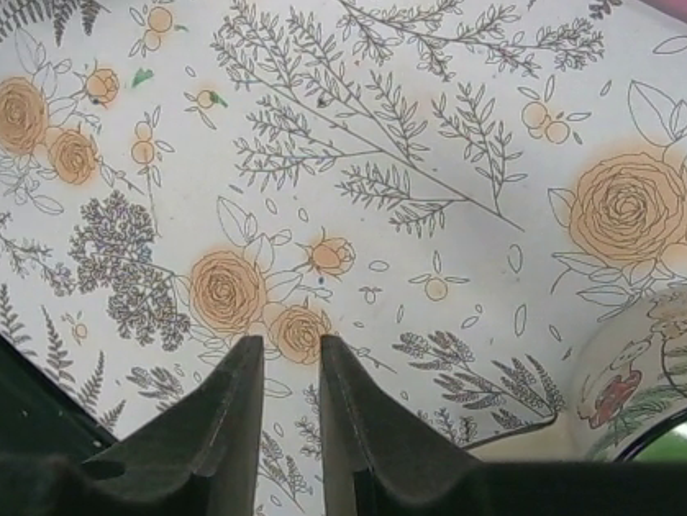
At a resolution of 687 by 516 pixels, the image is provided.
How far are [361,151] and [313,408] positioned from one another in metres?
0.118

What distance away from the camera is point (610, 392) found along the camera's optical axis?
0.181 m

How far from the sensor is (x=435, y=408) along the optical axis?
0.276 metres

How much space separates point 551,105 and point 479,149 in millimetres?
30

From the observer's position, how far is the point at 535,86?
24.5cm

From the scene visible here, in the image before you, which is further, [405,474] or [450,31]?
[450,31]

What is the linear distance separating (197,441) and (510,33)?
0.210 metres

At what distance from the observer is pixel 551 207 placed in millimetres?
249

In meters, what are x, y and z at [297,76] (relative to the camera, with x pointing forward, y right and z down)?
(0.273, -0.020, -0.077)

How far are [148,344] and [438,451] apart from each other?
10.24 inches

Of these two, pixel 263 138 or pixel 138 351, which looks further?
pixel 138 351

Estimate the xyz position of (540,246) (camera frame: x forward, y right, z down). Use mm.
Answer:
(253, 75, -4)

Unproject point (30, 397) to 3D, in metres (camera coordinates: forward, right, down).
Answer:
(0.349, -0.177, 0.079)

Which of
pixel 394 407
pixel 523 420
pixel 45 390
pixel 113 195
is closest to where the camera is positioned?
pixel 394 407

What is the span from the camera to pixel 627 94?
0.775ft

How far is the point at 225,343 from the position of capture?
30.3cm

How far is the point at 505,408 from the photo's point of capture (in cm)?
26.6

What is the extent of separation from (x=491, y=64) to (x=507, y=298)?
91 millimetres

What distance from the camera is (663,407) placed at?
0.487ft

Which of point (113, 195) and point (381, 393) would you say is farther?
point (113, 195)

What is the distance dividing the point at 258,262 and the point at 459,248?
90 mm

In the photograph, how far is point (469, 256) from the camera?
262 millimetres

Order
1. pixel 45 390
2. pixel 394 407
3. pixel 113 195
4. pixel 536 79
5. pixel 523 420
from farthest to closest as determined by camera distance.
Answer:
1. pixel 45 390
2. pixel 113 195
3. pixel 523 420
4. pixel 536 79
5. pixel 394 407
